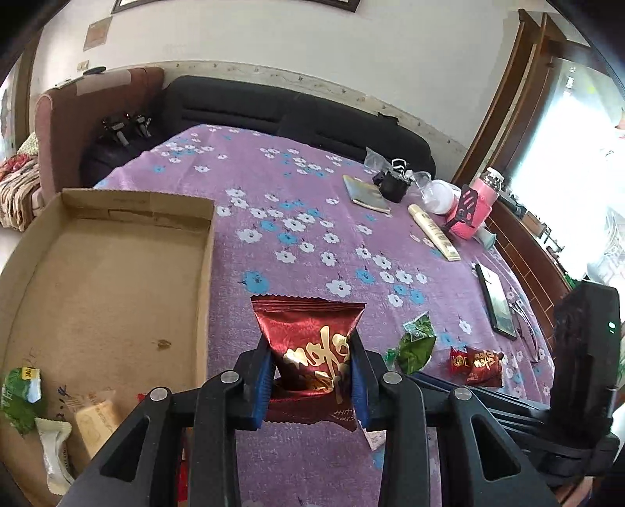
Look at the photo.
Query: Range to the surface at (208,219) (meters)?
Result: The camera is 0.229 meters from the surface at (208,219).
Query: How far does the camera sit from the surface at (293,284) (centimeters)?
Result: 23.4 centimeters, roughly.
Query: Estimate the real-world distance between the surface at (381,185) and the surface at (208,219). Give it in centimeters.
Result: roughly 39.2 centimeters
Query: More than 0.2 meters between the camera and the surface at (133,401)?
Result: nope
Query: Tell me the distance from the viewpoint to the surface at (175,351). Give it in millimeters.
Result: The camera is 147 millimeters from the surface at (175,351).
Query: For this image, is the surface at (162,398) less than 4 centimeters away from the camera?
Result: nope
